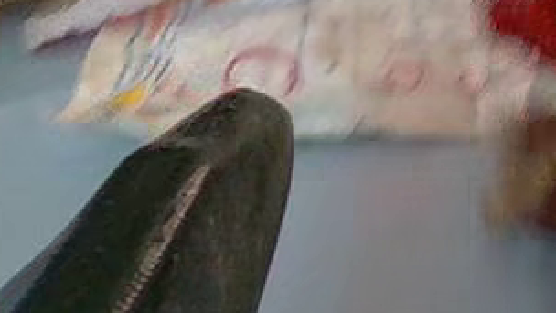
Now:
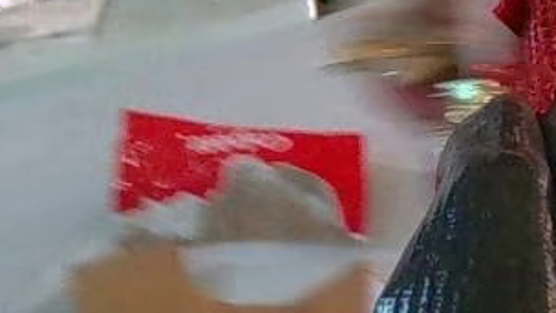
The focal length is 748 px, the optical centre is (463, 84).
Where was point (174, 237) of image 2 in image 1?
out of view
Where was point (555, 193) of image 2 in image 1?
on the gripper
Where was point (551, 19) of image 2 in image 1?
out of view
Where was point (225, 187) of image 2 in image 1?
out of view
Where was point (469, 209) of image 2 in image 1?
on the gripper
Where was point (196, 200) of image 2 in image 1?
out of view
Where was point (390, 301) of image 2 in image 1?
on the gripper
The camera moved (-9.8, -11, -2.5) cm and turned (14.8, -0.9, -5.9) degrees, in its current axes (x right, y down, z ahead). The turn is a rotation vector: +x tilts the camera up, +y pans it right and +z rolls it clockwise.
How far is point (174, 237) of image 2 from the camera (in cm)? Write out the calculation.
Same point in image 1: out of view, so can't triangulate
Depth by eye ≈ 33.1 cm
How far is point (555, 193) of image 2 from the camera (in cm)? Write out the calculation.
Same point in image 1: it moves with the camera, so can't triangulate
Depth by eye ≈ 7.6 cm
